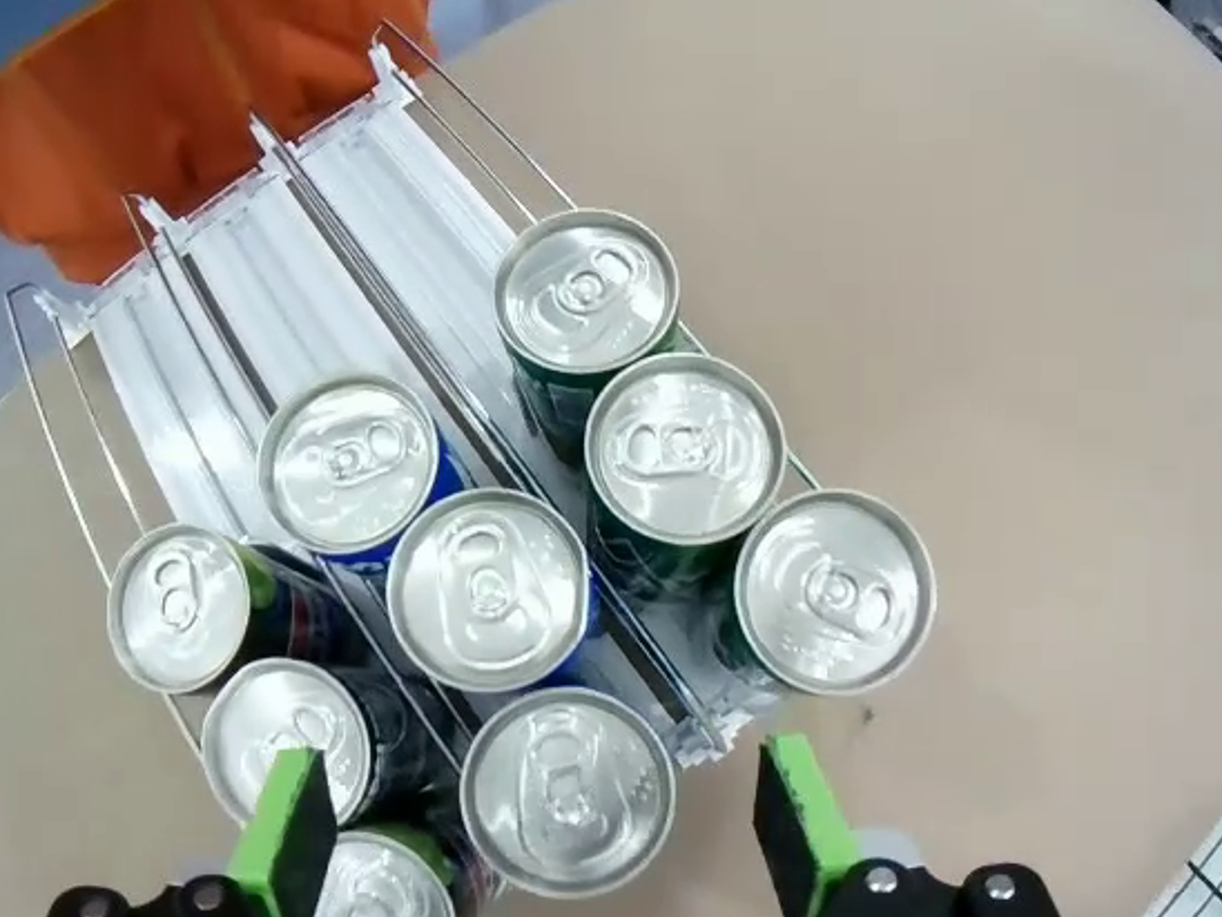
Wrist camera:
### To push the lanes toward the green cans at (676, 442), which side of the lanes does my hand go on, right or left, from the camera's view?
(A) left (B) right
A

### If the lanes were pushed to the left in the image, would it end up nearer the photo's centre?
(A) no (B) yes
A

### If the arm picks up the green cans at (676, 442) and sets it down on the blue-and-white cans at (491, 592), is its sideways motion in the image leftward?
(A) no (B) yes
B

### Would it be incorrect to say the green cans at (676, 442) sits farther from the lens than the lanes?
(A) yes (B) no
A

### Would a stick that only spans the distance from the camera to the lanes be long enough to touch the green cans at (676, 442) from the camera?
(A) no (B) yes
B

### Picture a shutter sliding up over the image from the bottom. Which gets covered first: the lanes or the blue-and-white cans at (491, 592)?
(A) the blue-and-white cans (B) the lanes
A

